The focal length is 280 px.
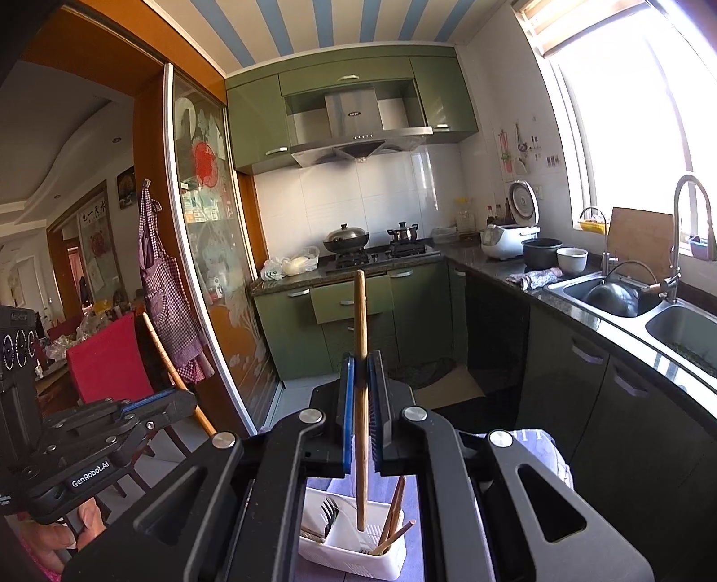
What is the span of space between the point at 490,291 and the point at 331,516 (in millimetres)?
1132

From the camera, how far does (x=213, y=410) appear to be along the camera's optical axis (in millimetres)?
1320

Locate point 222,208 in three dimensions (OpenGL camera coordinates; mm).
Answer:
(-824, 503, -1479)

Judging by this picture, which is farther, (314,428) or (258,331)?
(258,331)

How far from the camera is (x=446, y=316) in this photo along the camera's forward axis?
1783 mm

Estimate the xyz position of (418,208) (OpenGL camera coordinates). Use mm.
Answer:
(485, 669, -2150)

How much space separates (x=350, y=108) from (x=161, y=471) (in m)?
2.686

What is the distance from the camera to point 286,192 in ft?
6.741

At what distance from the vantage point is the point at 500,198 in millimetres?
1668

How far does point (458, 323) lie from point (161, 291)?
1.686 meters

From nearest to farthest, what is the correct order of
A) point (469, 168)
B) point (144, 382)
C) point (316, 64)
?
point (144, 382) < point (316, 64) < point (469, 168)

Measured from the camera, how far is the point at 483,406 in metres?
1.364

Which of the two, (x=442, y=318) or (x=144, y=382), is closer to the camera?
(x=144, y=382)

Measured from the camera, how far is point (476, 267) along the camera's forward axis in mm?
1278

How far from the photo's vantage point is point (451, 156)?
204.5cm

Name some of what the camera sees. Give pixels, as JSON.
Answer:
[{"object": "white utensil holder", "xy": [354, 556]}]

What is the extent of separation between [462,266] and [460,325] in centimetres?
41.4

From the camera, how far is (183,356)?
3.614 ft
